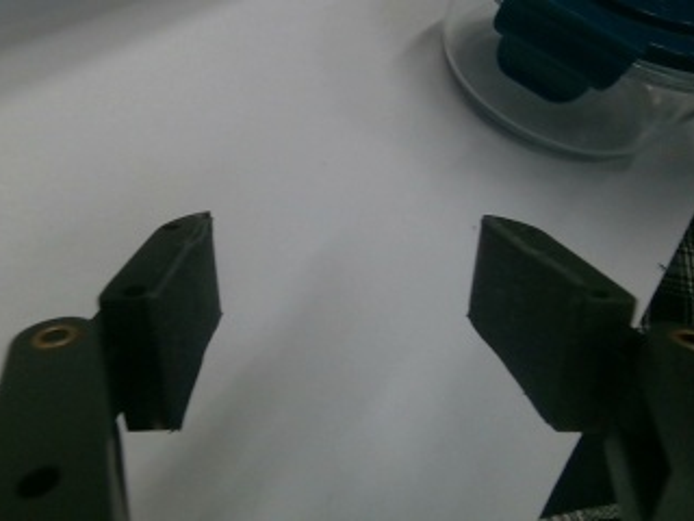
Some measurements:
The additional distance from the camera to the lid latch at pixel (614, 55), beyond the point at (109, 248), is 4.7 cm.
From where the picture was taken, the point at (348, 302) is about 16.5 cm away.
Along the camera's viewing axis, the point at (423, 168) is 21.1 cm out.
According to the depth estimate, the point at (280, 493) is 12.8 cm from the camera.
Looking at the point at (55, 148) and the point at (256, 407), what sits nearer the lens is the point at (256, 407).
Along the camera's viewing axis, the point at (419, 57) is 25.5 cm out.
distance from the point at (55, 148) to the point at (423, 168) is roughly 14.9 cm
